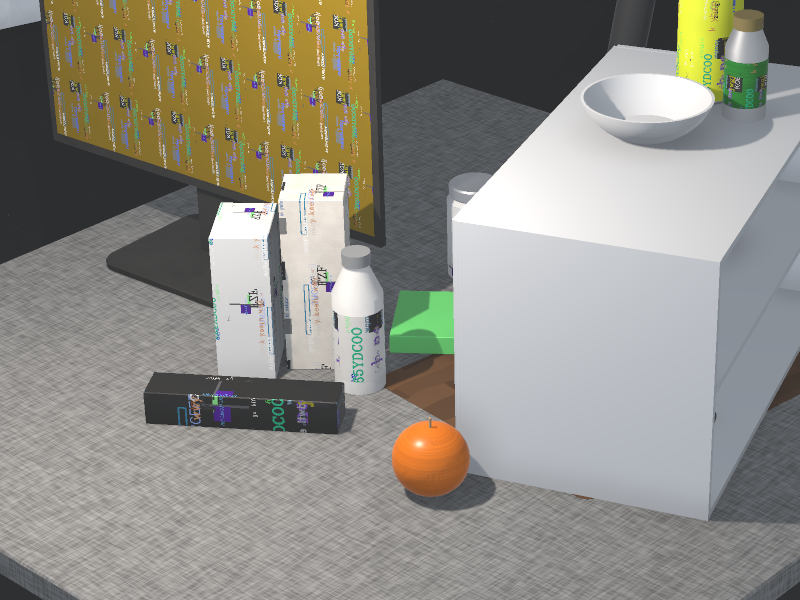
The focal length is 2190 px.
1. Distance of the bowl at pixel [647, 106] from the lens, in meters?
2.23 metres
2. how far is the bowl at pixel [647, 106] from the box at pixel [247, 289] in real life
Use meters.
0.45 metres
3. Is pixel [657, 26] nearer the camera than the bottle at pixel [746, 69], or is it the reverse?
The bottle at pixel [746, 69]
4. Of pixel [35, 132] and pixel [352, 299], which lies nearer to the camera?
Pixel [352, 299]
5. Checking: how far is the box at pixel [247, 289] from my camera right now, in meters?
2.26 metres
